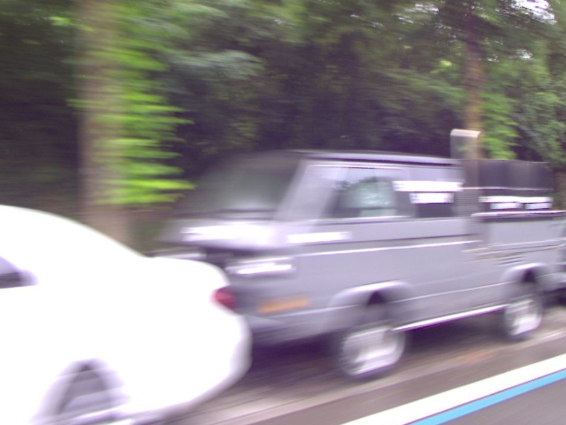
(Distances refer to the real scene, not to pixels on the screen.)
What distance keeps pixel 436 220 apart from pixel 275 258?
1.76m

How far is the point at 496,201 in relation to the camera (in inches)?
261

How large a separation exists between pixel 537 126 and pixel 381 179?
19511 mm

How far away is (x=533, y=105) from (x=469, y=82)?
11811 millimetres

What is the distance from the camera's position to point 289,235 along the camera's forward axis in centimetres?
471

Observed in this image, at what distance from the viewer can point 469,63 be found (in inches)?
485

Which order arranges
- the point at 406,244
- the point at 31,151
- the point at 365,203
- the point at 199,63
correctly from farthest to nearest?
1. the point at 31,151
2. the point at 199,63
3. the point at 365,203
4. the point at 406,244

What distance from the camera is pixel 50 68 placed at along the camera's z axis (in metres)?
11.4

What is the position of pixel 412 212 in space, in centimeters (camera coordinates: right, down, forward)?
(119, 0, 571)

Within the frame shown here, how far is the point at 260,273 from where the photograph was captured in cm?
489

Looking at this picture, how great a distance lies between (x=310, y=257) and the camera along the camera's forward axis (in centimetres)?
478

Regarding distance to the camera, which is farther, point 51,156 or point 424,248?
point 51,156

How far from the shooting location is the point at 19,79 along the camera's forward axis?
12160 mm

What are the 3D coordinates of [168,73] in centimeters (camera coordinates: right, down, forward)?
(-232, -270, 1252)

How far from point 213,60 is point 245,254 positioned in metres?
8.36

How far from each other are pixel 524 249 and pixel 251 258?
3354 millimetres

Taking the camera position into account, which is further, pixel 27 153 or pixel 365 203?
pixel 27 153

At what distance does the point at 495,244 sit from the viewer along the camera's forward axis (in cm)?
631

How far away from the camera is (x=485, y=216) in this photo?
256 inches

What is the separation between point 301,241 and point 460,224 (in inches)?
78.0

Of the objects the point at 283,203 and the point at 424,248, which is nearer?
the point at 283,203

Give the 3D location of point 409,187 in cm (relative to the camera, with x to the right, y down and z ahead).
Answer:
(116, -22, 568)

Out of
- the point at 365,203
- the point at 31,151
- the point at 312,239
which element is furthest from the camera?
the point at 31,151
